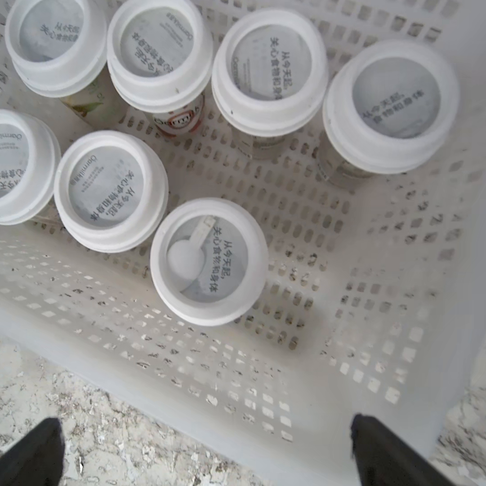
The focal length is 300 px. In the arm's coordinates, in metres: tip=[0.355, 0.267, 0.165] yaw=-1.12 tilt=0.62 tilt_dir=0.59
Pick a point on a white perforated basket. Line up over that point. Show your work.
White perforated basket: pixel (361, 330)
Spot straight below the gripper: (214, 387)
Gap right in the picture ≈ 0.091 m
Gap up in the picture ≈ 0.028 m
Picture right, in the arm's axes = (cos(yaw), sin(yaw)) = (cos(-1.12), sin(-1.12)) = (0.436, -0.900)
Picture up, in the arm's axes = (-sin(yaw), cos(yaw)) = (0.900, 0.436)
Move = gap right * picture right + gap up * picture up = 0.091 * (0.436, -0.900) + 0.028 * (0.900, 0.436) = (0.065, -0.070) m
New position = tip + move = (0.355, 0.267) + (0.065, -0.070) = (0.420, 0.197) m
Length of the move = sqrt(0.065^2 + (-0.070)^2) = 0.096 m
Lined up before the move (within 0.02 m)? 0.096 >= 0.02, so no
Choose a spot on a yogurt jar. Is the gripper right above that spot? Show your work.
Yogurt jar: pixel (268, 83)
Spot straight below the gripper: (214, 387)
Gap right in the picture ≈ 0.031 m
Gap up in the picture ≈ 0.164 m
Picture right, in the arm's axes = (cos(yaw), sin(yaw)) = (cos(-1.12), sin(-1.12)) = (0.436, -0.900)
Picture up, in the arm's axes = (-sin(yaw), cos(yaw)) = (0.900, 0.436)
Move = gap right * picture right + gap up * picture up = 0.031 * (0.436, -0.900) + 0.164 * (0.900, 0.436) = (0.161, 0.044) m
New position = tip + move = (0.355, 0.267) + (0.161, 0.044) = (0.516, 0.311) m
Length of the move = sqrt(0.161^2 + 0.044^2) = 0.167 m
Lined up (within 0.02 m)? 0.167 >= 0.02, so no
